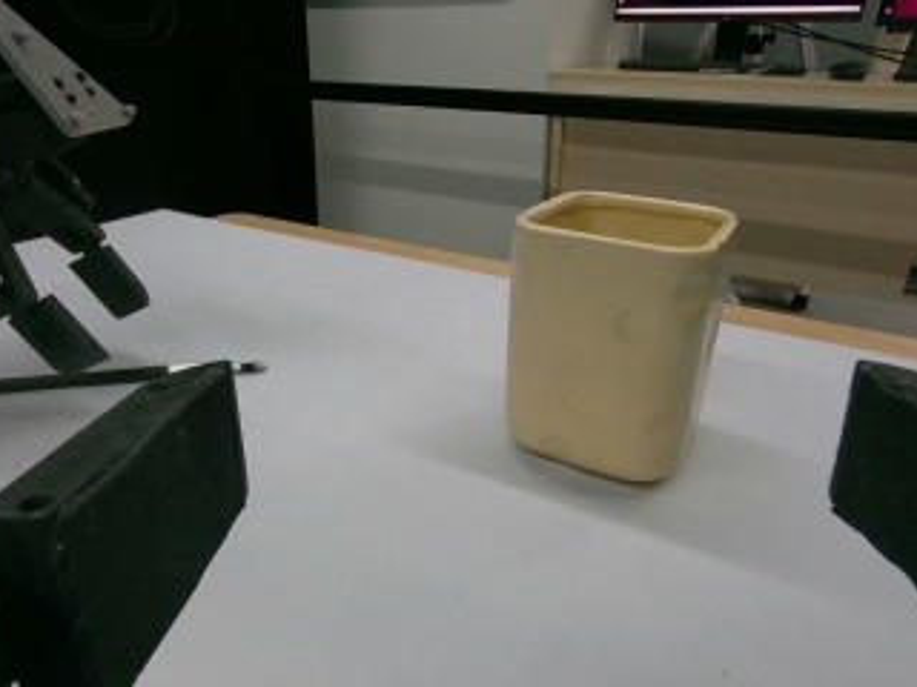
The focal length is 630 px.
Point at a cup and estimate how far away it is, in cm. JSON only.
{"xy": [617, 256], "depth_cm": 22.7}
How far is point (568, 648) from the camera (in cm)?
19.6
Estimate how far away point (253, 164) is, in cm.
158.7
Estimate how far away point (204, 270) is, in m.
0.522
